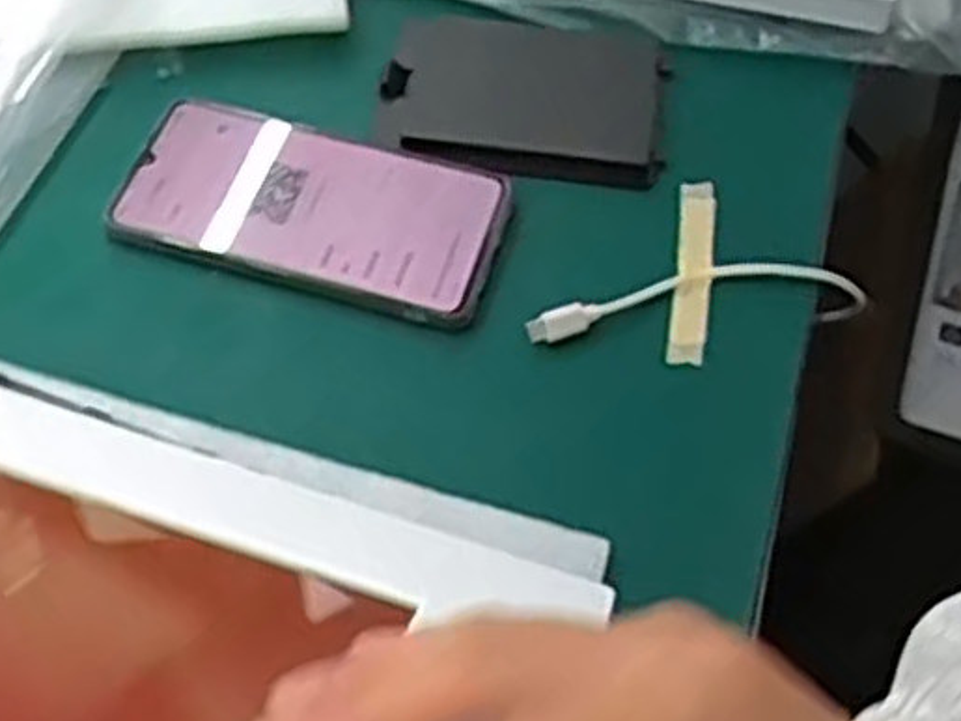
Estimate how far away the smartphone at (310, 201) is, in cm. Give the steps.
Edge pixels: (135, 163), (495, 261)
Real size across the view ≈ 14.5 cm
Size in the image = √((495 - 135)² + (261 - 163)²) = 373 px
Focal length ≈ 1260 px
Distance = focal length × real size / size in the image = 1260 × 14.5 / 373 = 49.0 cm
